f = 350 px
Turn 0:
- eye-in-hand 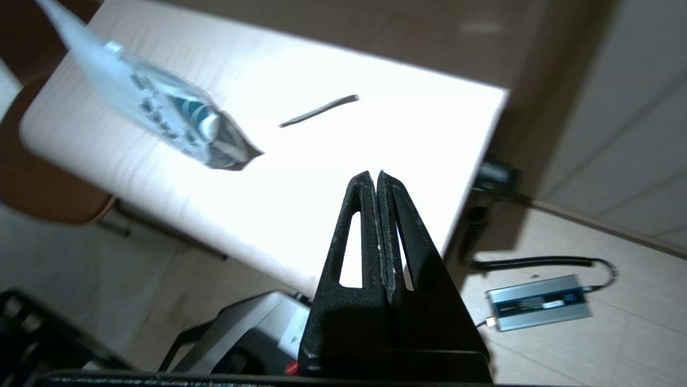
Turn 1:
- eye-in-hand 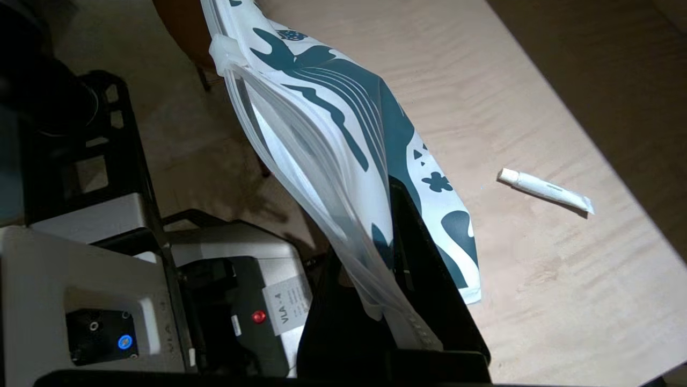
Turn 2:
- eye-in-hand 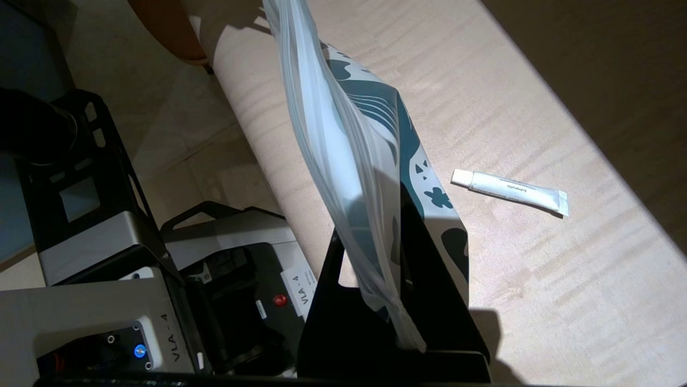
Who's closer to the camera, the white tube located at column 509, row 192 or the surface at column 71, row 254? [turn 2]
The white tube located at column 509, row 192.
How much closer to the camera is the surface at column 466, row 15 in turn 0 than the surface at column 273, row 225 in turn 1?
30.8in.
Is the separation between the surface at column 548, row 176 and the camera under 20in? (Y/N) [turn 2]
Y.
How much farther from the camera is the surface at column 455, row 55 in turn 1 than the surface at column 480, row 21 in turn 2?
2.5in.
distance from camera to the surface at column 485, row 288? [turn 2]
Approx. 8.9in.
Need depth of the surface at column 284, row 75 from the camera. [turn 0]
Approx. 12.7in.
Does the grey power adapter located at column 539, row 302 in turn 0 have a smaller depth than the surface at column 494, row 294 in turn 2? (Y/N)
N.
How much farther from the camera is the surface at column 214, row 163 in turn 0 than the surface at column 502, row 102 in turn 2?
2.1in.
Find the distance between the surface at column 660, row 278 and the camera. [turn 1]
Approx. 10.2in.
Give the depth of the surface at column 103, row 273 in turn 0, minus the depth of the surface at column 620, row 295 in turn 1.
40.1in.
